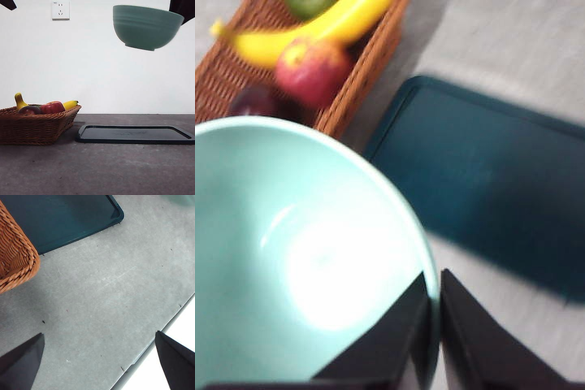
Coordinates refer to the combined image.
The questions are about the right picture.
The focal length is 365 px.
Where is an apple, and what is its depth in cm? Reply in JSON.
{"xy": [312, 68], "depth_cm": 35.6}
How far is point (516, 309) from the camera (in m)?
0.319
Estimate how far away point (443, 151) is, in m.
0.377
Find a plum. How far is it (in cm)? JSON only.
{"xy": [252, 100], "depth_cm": 36.5}
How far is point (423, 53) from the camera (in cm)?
42.2
